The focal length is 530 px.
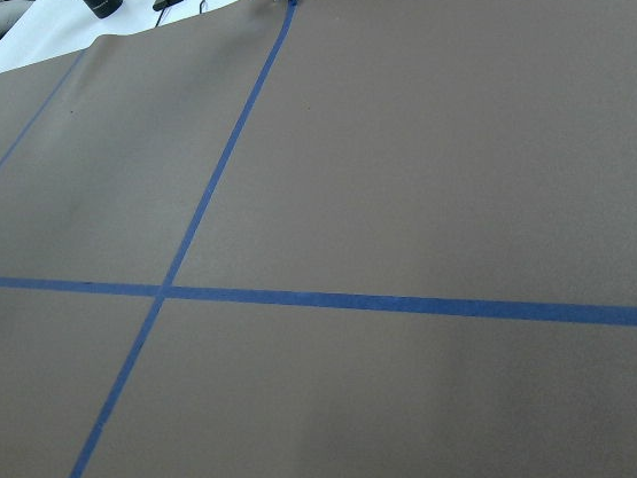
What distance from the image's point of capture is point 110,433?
357mm

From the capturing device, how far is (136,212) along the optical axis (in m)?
0.49

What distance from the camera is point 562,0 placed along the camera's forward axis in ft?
1.31

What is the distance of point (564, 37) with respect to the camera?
37.6 cm

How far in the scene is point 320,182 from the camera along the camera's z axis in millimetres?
404

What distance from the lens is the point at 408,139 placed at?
389mm

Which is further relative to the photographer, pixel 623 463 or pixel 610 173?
pixel 610 173

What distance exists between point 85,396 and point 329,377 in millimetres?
195

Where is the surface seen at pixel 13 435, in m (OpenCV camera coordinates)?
(-0.226, 0.146, 0.399)

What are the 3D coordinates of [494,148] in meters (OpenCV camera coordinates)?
(0.117, -0.060, 0.348)

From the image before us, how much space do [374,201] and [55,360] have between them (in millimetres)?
282

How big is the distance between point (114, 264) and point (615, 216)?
384mm

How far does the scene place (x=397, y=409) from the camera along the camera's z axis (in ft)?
0.92

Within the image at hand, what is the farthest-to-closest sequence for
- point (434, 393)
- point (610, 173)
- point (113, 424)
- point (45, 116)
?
point (45, 116) > point (113, 424) > point (610, 173) > point (434, 393)

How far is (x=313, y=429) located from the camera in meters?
0.29

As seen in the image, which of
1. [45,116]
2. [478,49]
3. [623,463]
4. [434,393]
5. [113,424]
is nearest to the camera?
[623,463]

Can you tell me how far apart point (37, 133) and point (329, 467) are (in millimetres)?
619

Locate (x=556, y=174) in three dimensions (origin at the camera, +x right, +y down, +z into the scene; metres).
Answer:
(0.143, -0.039, 0.316)

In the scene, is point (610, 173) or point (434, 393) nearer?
point (434, 393)

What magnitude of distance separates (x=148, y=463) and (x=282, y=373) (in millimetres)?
101

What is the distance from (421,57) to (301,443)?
31.4 centimetres

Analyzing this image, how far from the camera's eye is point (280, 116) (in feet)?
1.56

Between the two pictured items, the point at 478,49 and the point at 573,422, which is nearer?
the point at 573,422
